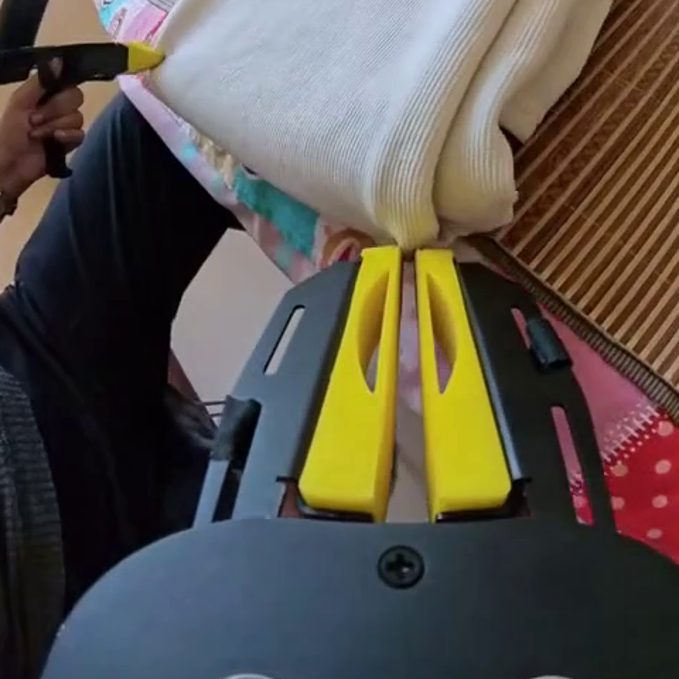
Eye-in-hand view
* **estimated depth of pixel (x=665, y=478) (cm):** 15
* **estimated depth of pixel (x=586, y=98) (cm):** 18
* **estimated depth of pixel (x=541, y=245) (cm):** 19
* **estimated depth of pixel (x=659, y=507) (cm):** 15
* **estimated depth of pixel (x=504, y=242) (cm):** 20
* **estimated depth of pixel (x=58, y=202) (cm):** 41
